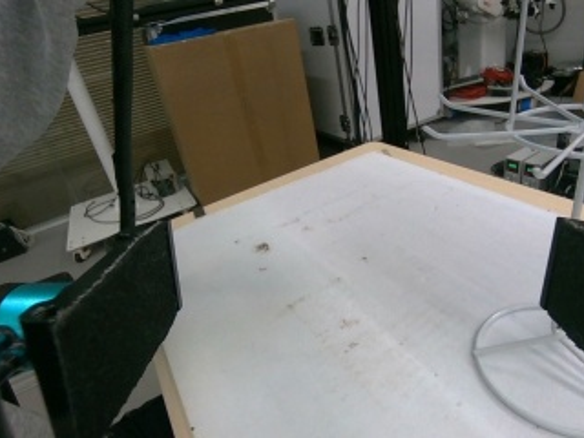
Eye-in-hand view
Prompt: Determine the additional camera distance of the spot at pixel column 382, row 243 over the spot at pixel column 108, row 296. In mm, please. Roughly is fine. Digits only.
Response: 461

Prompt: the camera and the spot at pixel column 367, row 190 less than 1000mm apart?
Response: yes

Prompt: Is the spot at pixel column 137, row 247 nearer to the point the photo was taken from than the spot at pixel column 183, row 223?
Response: yes

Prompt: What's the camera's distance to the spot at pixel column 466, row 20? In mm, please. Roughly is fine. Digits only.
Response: 3020

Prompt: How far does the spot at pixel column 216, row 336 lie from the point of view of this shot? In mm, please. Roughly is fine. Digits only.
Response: 444

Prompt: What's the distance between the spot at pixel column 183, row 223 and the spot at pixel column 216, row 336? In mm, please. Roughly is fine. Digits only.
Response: 342

